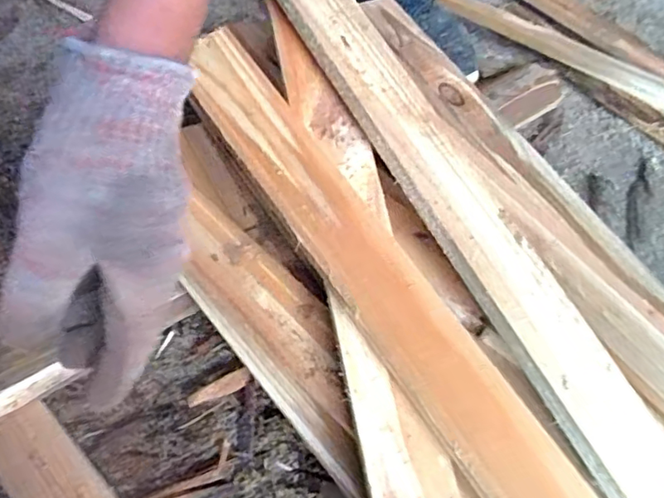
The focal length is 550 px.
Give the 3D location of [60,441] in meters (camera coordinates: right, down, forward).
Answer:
(-0.196, 0.139, 0.376)

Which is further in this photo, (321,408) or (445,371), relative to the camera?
(321,408)

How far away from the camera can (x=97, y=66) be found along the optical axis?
22.0 centimetres

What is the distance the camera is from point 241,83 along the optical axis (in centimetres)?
40.5

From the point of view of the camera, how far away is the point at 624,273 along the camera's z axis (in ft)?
1.51

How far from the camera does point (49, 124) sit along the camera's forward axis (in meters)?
0.22

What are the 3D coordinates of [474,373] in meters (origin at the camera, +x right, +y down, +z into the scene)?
(0.084, 0.075, 0.342)

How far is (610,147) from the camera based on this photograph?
0.64m

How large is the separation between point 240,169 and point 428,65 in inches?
8.70

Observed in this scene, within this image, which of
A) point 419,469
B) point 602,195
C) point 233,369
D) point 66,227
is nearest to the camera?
point 66,227

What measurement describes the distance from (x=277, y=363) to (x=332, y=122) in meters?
0.18

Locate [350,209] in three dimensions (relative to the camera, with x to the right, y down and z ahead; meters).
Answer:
(0.011, -0.026, 0.380)

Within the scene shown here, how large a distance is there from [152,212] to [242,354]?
186 millimetres

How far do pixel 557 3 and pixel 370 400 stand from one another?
63.0cm

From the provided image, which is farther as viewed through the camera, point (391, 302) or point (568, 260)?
point (568, 260)

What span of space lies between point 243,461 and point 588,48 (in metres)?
0.62

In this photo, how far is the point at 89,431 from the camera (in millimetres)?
395

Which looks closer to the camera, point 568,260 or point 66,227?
point 66,227

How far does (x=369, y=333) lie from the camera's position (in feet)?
1.15

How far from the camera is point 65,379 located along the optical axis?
15.50 inches

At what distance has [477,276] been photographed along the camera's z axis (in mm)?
369

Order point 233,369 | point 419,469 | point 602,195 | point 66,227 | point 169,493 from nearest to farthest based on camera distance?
point 66,227 → point 419,469 → point 169,493 → point 233,369 → point 602,195

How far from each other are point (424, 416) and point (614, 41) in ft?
1.93
